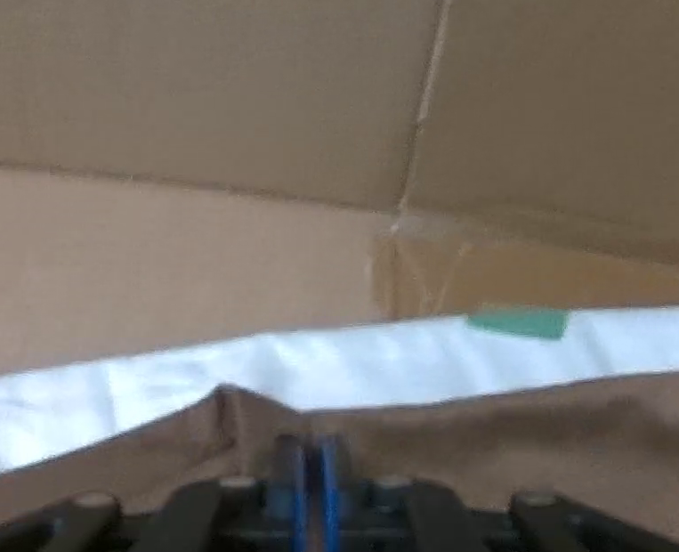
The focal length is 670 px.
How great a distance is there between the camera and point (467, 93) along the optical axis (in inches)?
8.94

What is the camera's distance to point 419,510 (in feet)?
0.307

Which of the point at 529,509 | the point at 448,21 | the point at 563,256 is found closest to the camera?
the point at 529,509

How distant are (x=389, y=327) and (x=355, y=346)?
0.014m

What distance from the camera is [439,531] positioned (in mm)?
85

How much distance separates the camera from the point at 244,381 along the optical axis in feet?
0.675

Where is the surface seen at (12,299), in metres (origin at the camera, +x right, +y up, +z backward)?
(-0.117, -0.008, -0.217)

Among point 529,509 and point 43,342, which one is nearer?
point 529,509

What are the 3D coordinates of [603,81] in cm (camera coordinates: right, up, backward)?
(9.4, 6.9, -21.6)

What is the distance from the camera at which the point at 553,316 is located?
0.762 ft

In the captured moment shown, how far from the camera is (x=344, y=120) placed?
0.233m

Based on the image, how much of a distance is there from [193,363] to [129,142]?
0.087 metres

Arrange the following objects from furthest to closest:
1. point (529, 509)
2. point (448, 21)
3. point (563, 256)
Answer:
1. point (563, 256)
2. point (448, 21)
3. point (529, 509)

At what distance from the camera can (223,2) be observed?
0.185m

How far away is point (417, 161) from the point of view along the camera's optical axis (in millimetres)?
250

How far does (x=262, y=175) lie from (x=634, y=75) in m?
0.144

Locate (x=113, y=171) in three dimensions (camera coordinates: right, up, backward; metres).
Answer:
(-0.087, 0.041, -0.246)

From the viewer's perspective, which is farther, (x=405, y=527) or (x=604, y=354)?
(x=604, y=354)

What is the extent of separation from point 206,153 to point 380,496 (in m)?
0.168

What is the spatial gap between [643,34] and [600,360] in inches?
4.55

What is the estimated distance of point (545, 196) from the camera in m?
0.253

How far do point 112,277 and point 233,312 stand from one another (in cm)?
4.7
